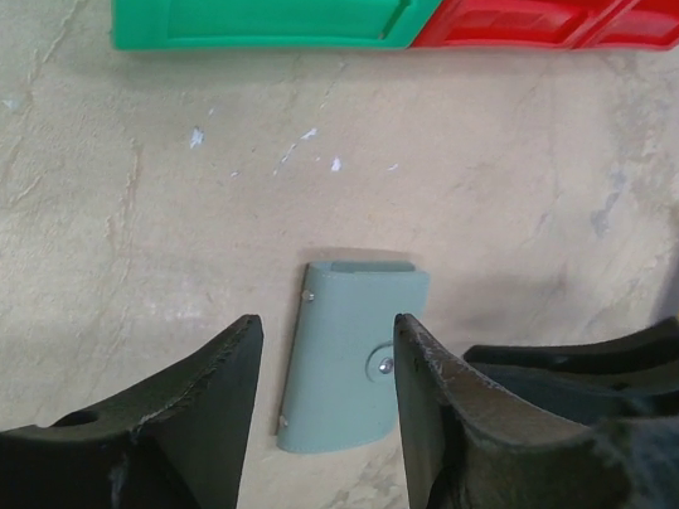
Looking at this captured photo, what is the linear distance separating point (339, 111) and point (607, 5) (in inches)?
5.92

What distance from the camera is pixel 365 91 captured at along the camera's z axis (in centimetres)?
24.3

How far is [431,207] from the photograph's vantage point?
0.955ft

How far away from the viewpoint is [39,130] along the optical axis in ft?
0.574

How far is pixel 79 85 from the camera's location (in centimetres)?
17.7

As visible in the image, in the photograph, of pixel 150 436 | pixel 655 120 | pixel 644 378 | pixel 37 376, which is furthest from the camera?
pixel 655 120

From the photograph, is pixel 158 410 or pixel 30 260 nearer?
pixel 158 410

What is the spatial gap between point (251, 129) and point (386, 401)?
17.1 cm

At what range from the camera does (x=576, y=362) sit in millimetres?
274

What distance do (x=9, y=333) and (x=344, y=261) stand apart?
0.152m

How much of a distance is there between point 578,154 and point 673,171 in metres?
0.167

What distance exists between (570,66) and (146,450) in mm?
355

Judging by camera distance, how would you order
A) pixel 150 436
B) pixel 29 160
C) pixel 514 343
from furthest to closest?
pixel 514 343 → pixel 29 160 → pixel 150 436

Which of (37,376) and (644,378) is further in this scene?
(644,378)

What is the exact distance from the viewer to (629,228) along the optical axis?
1.422 ft

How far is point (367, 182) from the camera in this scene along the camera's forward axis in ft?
0.852

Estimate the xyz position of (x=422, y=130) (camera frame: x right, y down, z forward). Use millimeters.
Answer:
(47, -69, 270)

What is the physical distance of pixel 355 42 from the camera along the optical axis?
0.197m

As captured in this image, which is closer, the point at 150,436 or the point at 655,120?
the point at 150,436

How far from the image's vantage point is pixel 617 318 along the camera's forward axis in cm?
47.0

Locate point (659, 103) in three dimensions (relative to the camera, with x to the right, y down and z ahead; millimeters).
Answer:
(274, -129, 403)

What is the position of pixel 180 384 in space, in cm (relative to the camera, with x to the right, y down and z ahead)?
(-2.9, 2.4, 9.0)

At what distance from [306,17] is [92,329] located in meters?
0.150
